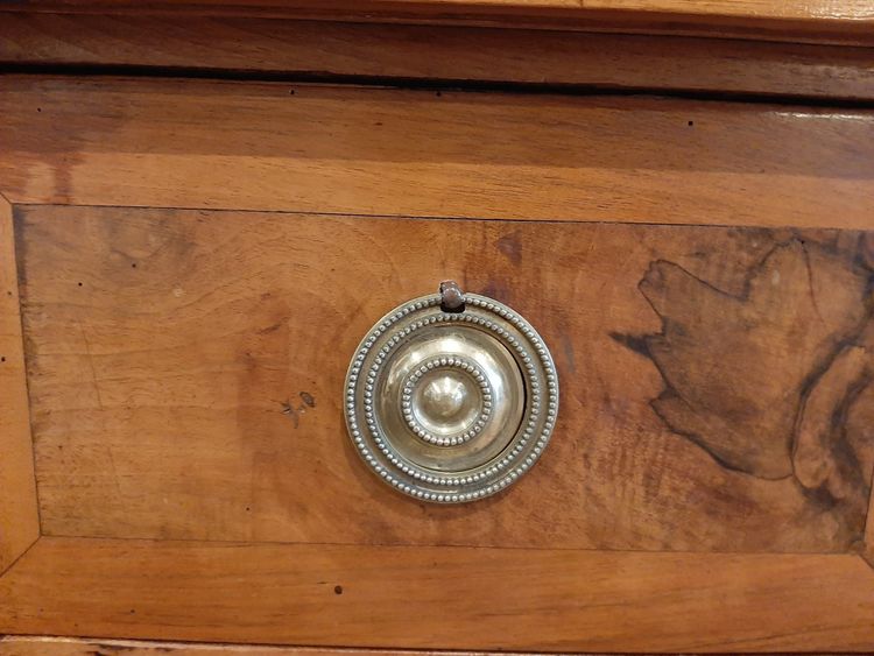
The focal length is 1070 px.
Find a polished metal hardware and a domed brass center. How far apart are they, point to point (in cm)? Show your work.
Polished metal hardware: pixel (451, 397), depth: about 28.4 cm
Domed brass center: pixel (446, 402), depth: about 28.4 cm
Difference across the image: about 0.2 cm
Depth difference = 28.4 - 28.4 = 0.0 cm
Straight-line distance = sqrt(difference across the image^2 + depth difference^2) = sqrt(0.2^2 + 0.0^2) = 0.2 cm
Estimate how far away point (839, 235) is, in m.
0.285
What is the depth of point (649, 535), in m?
0.296
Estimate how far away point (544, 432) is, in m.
0.289
